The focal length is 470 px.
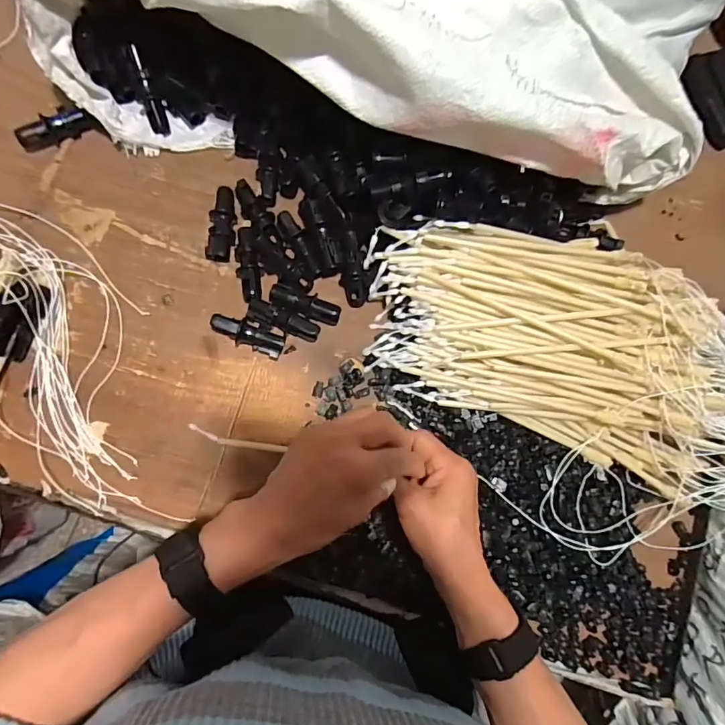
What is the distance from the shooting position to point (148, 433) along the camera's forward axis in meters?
0.404

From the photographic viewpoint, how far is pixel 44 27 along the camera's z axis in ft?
1.261

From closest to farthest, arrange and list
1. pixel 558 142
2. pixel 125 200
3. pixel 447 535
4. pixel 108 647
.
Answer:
pixel 108 647
pixel 447 535
pixel 558 142
pixel 125 200

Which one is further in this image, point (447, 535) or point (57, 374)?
point (57, 374)

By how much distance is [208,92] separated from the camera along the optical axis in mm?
458

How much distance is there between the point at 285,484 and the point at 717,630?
1.462 ft

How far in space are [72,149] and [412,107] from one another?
0.321m

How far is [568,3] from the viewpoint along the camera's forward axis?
341 mm

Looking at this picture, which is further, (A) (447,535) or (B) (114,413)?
(B) (114,413)

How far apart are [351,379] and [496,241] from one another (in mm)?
180

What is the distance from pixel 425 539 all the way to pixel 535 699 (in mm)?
126

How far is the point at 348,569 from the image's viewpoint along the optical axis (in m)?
0.396

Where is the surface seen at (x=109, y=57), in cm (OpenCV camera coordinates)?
(-22.1, -26.2, 43.1)

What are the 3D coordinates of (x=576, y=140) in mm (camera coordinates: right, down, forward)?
(160, -164, 366)

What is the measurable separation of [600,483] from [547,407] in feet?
0.308

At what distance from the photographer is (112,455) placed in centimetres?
39.3

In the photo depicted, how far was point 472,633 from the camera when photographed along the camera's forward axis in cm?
30.4

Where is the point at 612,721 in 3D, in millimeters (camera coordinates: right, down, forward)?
(281, 405, 493)

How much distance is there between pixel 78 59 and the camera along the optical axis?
0.418 meters

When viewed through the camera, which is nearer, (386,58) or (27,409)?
(386,58)

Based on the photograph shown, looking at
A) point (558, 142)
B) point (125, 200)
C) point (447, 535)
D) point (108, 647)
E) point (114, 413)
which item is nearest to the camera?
point (108, 647)

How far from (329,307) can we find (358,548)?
220mm

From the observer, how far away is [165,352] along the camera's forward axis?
42.2 cm
